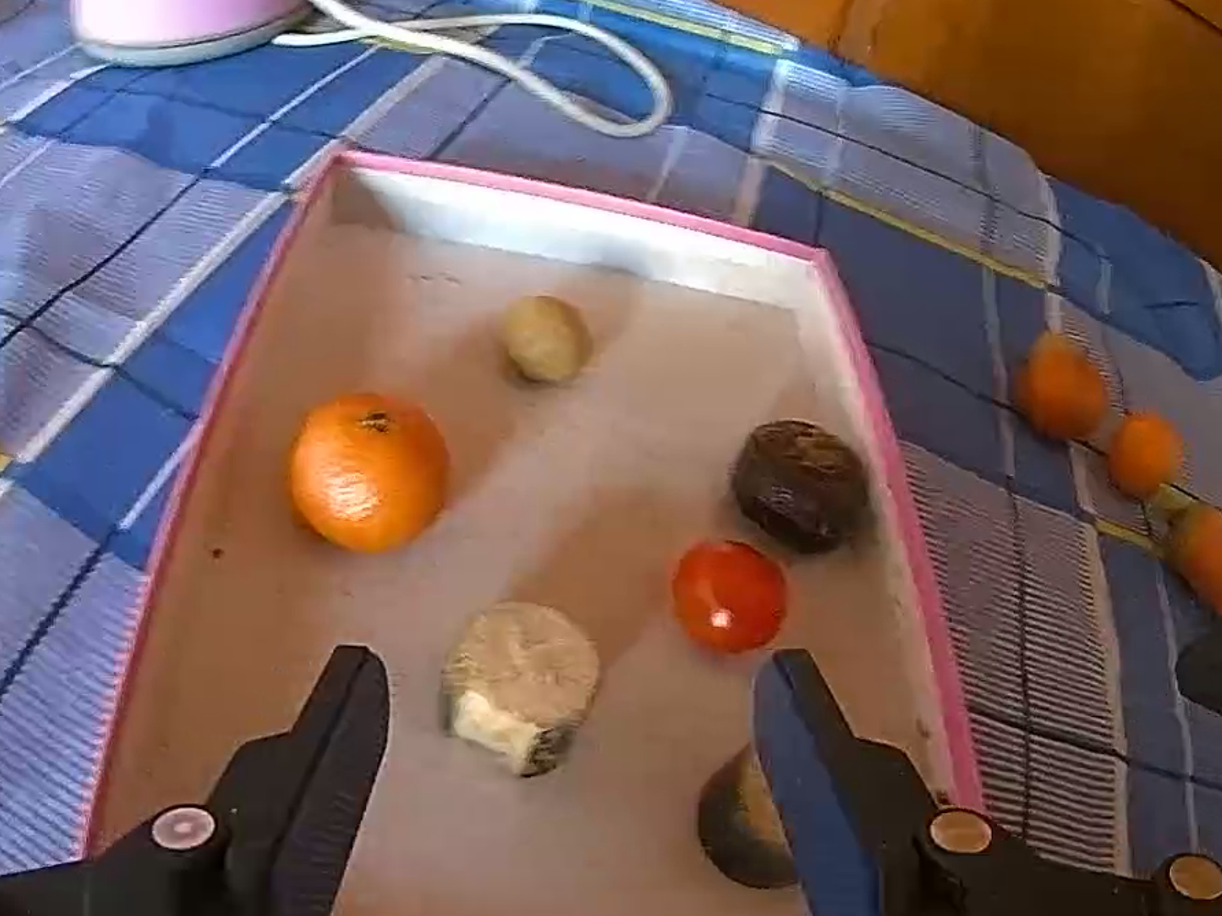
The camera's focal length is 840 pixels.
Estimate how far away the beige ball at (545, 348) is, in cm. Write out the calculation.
Physical size ≈ 2.7 cm
Edges: (545, 295), (545, 383)
Size in the image = 383 − 295 = 88 px
Distance from the camera = focal length × physical size / size in the image = 840 × 2.7 / 88 = 25.8 cm
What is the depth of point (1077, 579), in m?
0.268
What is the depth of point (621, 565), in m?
0.227
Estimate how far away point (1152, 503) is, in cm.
30.4
